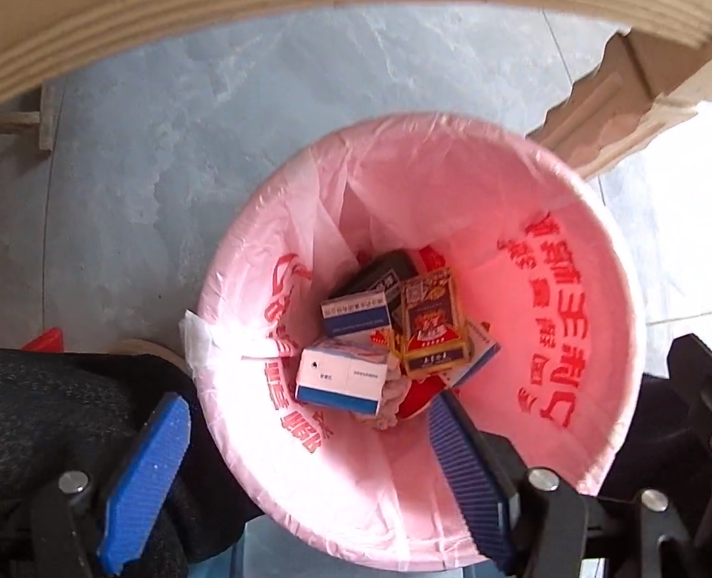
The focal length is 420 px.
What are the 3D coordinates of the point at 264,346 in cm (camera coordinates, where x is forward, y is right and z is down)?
(26.0, -5.8, 3.7)

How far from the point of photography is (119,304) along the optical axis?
0.476 metres

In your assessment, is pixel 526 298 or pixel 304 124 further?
pixel 304 124

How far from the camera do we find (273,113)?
501 millimetres

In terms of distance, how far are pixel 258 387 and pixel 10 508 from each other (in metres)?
0.197

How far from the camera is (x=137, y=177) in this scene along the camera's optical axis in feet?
1.604

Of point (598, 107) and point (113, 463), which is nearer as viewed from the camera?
point (113, 463)

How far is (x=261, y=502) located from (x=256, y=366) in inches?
3.39

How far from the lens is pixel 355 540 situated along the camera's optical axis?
20.1 cm

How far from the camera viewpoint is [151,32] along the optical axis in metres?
0.128

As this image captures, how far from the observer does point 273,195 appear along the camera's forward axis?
21.0cm

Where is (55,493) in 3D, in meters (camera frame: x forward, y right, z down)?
(0.059, -0.059, 0.041)

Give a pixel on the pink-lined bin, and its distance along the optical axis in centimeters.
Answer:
(610,293), 22.6 centimeters

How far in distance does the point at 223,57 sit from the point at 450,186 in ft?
1.419

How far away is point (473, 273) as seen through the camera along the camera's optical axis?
390 mm

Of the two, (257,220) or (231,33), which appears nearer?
(257,220)

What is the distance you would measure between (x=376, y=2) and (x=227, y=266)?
0.478 feet

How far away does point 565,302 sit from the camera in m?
0.276
